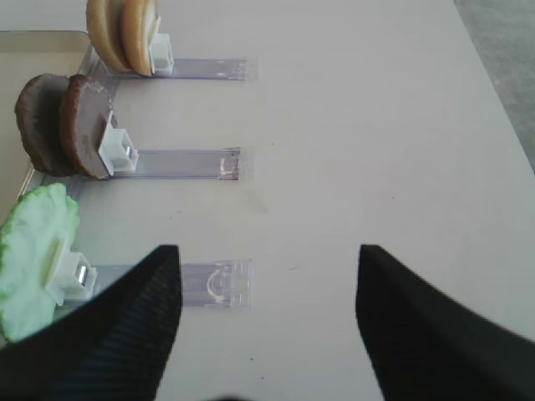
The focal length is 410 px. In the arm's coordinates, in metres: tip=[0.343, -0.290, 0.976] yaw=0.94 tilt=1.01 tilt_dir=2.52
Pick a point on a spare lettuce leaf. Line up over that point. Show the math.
Spare lettuce leaf: at (36, 251)
Where the gripper would land: (270, 388)
Error right in the picture: about -0.137 m
Error up in the picture: about 0.061 m
Picture right, in the arm's axes = (cos(yaw), sin(yaw)) = (cos(0.94), sin(0.94)) = (0.590, 0.808)
Picture up, in the arm's axes = (-sin(yaw), cos(yaw)) = (-0.808, 0.590)
Move = error right * picture right + error up * picture up = -0.137 * (0.590, 0.808) + 0.061 * (-0.808, 0.590) = (-0.130, -0.075) m
New position = tip + move = (0.343, -0.290) + (-0.130, -0.075) = (0.213, -0.365) m
Length of the move = sqrt((-0.130)^2 + (-0.075)^2) = 0.150 m
Already lined up (within 0.02 m)? 0.150 >= 0.02, so no
